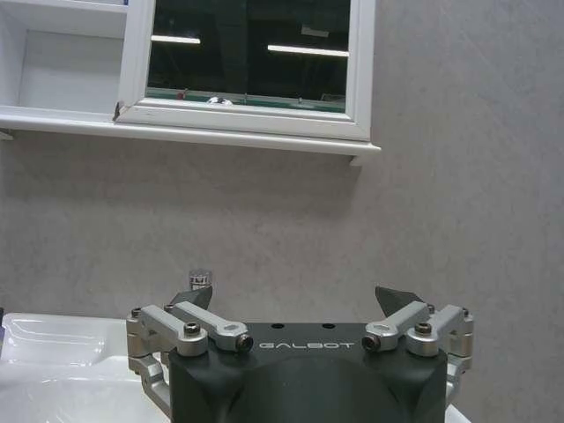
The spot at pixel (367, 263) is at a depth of 0.74 meters.
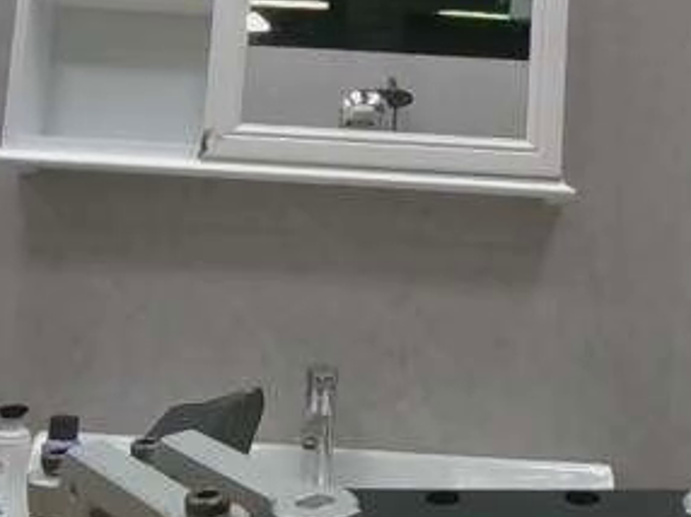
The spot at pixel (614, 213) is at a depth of 1.33 meters.
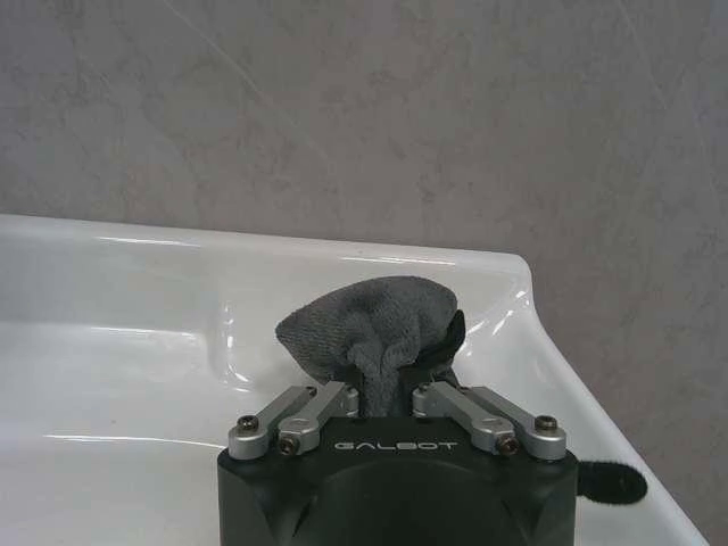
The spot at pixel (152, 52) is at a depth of 0.26 meters.
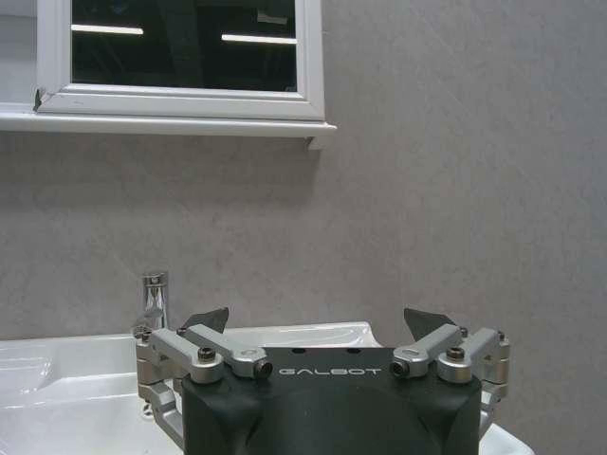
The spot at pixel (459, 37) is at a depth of 0.84 meters.
